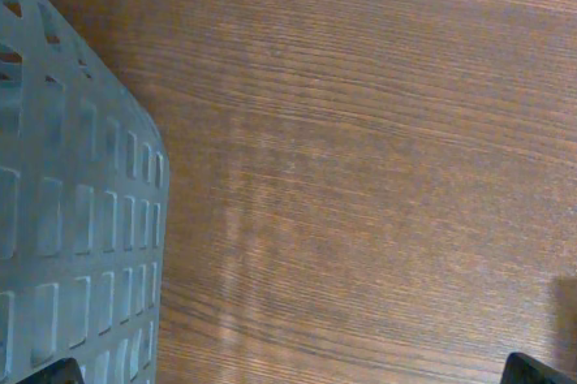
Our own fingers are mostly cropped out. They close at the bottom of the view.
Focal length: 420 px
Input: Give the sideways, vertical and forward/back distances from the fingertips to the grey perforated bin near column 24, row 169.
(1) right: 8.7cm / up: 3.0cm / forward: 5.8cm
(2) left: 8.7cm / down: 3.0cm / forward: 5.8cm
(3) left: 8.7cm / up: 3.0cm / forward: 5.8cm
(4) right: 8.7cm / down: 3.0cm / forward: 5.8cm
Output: 3
